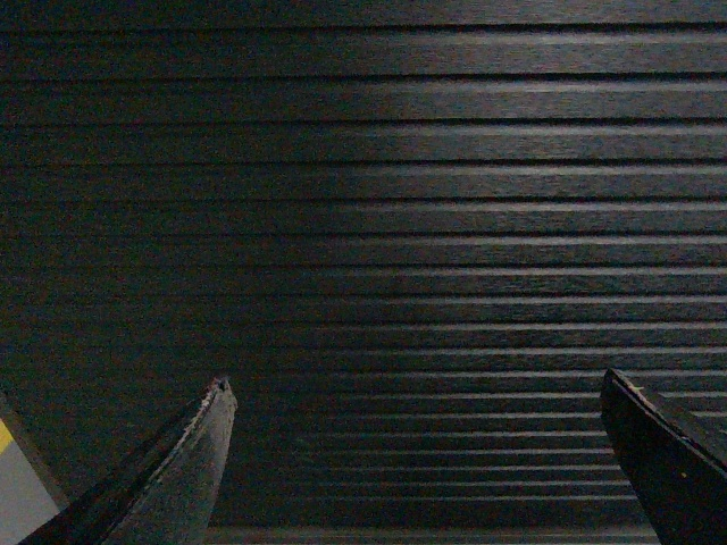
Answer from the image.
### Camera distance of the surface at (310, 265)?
Around 29.2 centimeters.

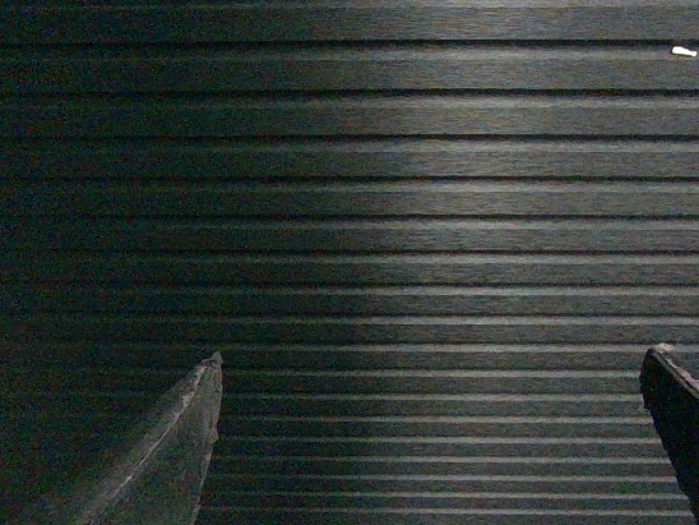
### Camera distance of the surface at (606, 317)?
Around 30.9 centimeters.

